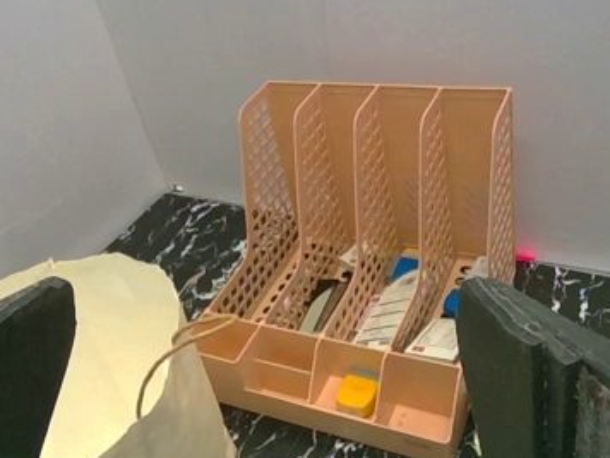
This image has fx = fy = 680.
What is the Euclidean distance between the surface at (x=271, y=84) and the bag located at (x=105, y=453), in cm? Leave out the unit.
55.3
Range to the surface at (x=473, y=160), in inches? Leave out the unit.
32.6
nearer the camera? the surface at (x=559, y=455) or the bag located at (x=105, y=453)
surface at (x=559, y=455)
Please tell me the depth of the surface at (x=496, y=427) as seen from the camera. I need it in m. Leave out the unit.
0.126
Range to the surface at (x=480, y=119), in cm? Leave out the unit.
78.7
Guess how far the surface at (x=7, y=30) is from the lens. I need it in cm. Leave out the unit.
95.8
